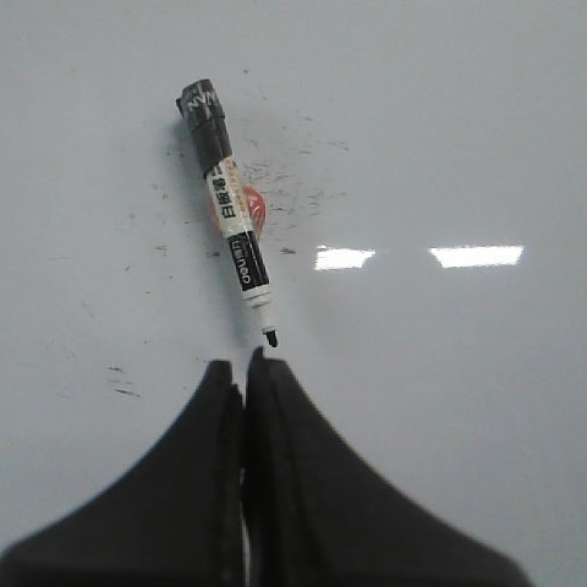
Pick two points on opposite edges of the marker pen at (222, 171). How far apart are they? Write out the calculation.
Physical size ≈ 12.7 cm
Opposite edges: (192, 84), (275, 324)
Size in pixels = √((275 − 192)² + (324 − 84)²) = 254 px
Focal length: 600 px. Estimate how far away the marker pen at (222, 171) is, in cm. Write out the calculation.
Depth = focal length × physical size ÷ size in pixels = 600 × 12.7 ÷ 254 = 30.0 cm
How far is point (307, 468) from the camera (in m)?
0.081
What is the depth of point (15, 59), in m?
0.332
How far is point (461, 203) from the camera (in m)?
0.320
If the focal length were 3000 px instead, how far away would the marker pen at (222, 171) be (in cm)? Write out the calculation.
Depth = focal length × physical size ÷ size in pixels = 3000 × 12.7 ÷ 254 = 150.0 cm
